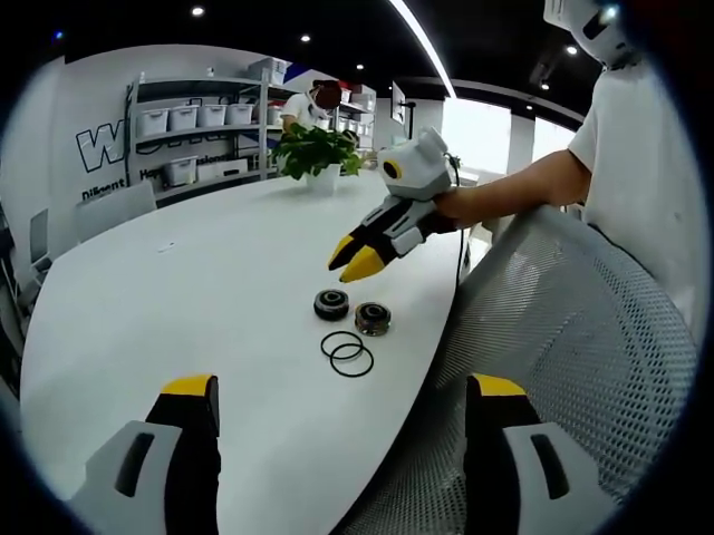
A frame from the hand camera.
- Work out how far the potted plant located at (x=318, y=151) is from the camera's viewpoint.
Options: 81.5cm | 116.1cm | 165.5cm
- 81.5cm
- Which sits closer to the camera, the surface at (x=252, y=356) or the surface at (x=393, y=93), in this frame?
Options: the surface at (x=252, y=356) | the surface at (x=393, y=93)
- the surface at (x=252, y=356)
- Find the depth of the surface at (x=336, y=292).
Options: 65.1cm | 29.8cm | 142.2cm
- 29.8cm
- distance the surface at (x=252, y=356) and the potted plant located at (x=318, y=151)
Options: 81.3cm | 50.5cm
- 81.3cm
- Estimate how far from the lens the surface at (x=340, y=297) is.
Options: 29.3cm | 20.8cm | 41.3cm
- 29.3cm
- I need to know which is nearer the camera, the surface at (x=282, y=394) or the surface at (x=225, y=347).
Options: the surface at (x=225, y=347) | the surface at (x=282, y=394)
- the surface at (x=282, y=394)
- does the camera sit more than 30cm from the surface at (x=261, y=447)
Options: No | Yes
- No
